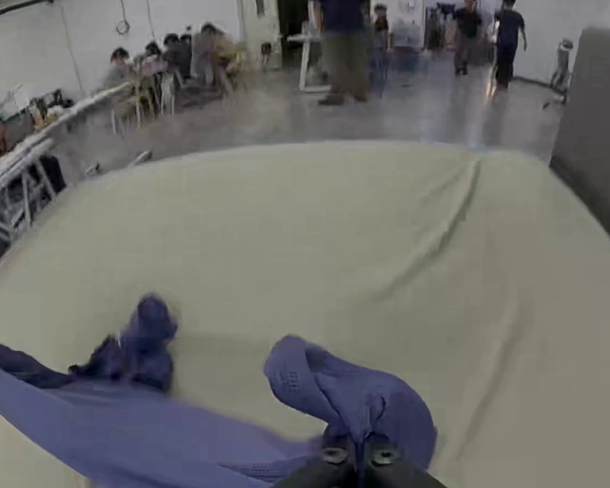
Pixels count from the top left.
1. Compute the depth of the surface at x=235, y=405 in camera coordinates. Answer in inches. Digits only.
13.8
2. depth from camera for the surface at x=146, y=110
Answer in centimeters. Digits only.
431.6
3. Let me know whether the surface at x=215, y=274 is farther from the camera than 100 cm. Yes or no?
No
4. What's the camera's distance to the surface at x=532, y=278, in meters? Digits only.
0.436
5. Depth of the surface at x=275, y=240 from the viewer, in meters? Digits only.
0.598
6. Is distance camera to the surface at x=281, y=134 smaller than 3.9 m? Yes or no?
Yes
